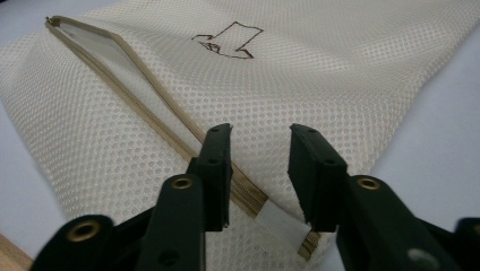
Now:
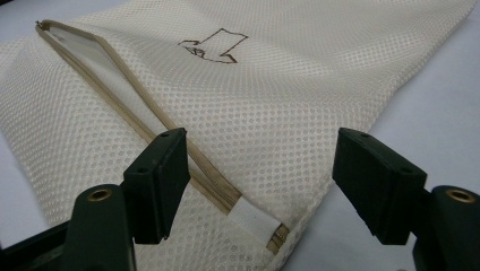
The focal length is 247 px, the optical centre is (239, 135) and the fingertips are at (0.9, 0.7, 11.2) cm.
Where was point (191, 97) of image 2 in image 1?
[212, 97]
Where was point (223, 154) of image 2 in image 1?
[248, 156]
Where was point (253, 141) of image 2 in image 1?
[279, 142]
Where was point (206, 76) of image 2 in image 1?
[225, 73]
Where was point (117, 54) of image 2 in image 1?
[134, 52]
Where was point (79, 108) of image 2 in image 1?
[99, 110]
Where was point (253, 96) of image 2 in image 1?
[276, 95]
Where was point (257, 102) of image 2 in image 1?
[281, 101]
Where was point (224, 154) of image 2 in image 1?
[249, 156]
